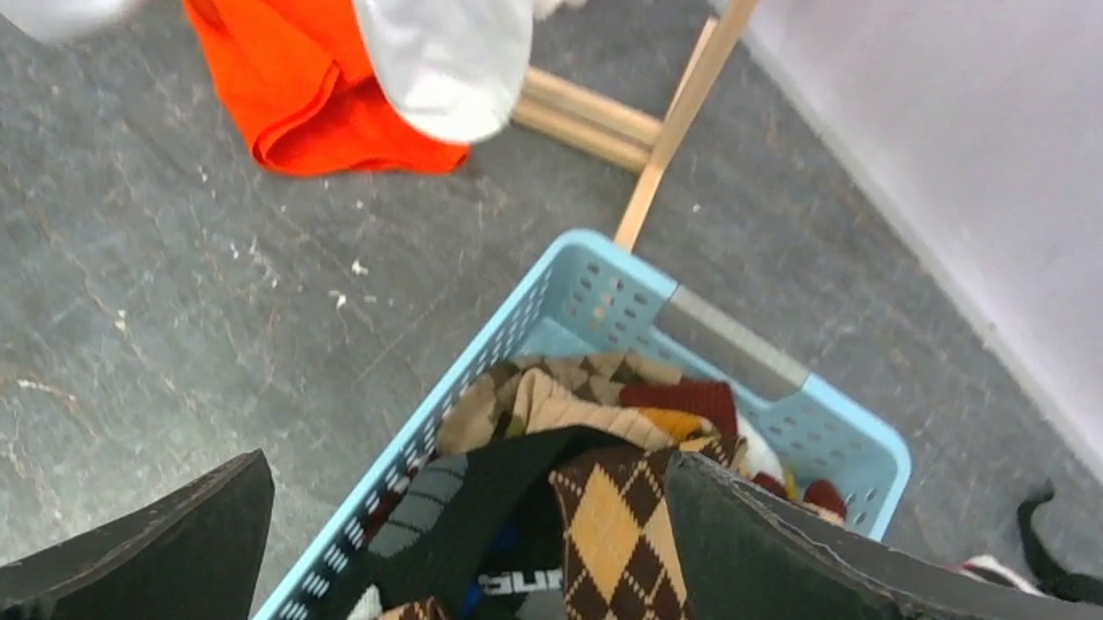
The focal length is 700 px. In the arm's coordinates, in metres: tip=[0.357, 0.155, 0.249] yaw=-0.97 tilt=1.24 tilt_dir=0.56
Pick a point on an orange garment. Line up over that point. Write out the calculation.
Orange garment: at (296, 87)
Going straight down, the gripper lands at: (427, 548)
Error right in the picture: about -0.087 m
Error up in the picture: about 0.296 m
Picture right, in the arm's axes = (cos(yaw), sin(yaw)) = (cos(-0.97), sin(-0.97)) = (0.565, -0.825)
Picture up, in the arm's axes = (-sin(yaw), cos(yaw)) = (0.825, 0.565)
Move = error right * picture right + error up * picture up = -0.087 * (0.565, -0.825) + 0.296 * (0.825, 0.565) = (0.195, 0.239) m
Target = tip + move = (0.357, 0.155) + (0.195, 0.239) = (0.552, 0.394) m
Distance to move = sqrt(0.195^2 + 0.239^2) = 0.308 m
Already lined up (within 0.02 m)? 0.308 >= 0.02, so no
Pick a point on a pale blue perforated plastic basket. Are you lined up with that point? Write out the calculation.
Pale blue perforated plastic basket: at (595, 301)
Going straight down, the gripper lands at: (427, 548)
Error right in the picture: about 0.094 m
Error up in the picture: about 0.144 m
Picture right, in the arm's axes = (cos(yaw), sin(yaw)) = (cos(-0.97), sin(-0.97)) = (0.565, -0.825)
Picture up, in the arm's axes = (-sin(yaw), cos(yaw)) = (0.825, 0.565)
Move = error right * picture right + error up * picture up = 0.094 * (0.565, -0.825) + 0.144 * (0.825, 0.565) = (0.172, 0.004) m
Target = tip + move = (0.357, 0.155) + (0.172, 0.004) = (0.529, 0.159) m
Distance to move = sqrt(0.172^2 + 0.004^2) = 0.172 m
Lined up (within 0.02 m)? 0.172 >= 0.02, so no
